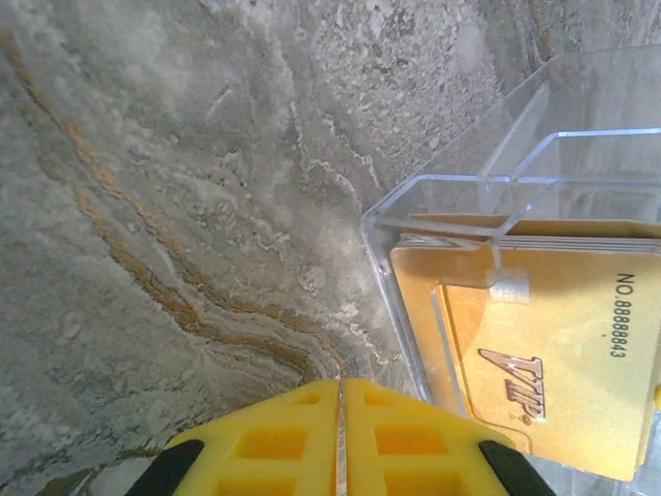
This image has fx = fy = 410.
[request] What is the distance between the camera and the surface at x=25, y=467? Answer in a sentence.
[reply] Its depth is about 6.0cm.
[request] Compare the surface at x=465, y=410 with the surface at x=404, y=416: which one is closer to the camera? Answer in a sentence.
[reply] The surface at x=404, y=416 sits closer.
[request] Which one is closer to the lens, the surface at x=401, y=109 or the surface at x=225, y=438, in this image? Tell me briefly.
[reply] the surface at x=225, y=438
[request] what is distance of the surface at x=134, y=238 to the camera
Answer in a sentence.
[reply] That's 6.3cm.
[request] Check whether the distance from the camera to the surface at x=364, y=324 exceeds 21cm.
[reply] no
